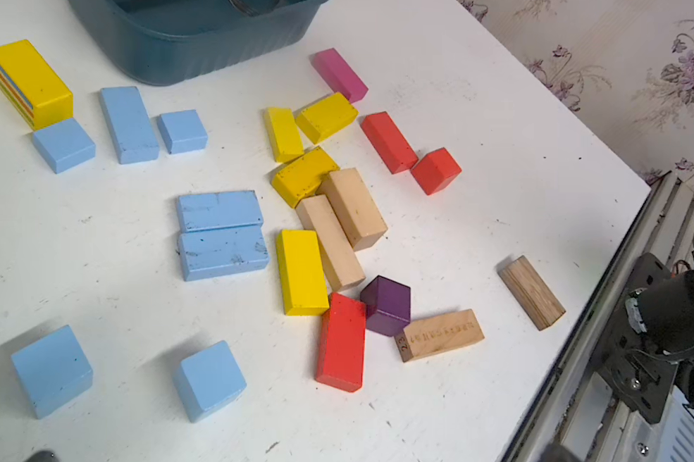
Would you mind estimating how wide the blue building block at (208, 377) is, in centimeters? Approx. 3.6 centimeters
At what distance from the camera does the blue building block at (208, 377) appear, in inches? Approx. 10.8 inches
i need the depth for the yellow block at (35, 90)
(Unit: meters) Approx. 0.330 meters
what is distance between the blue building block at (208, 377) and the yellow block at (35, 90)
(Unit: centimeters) Approx. 22.0 centimeters
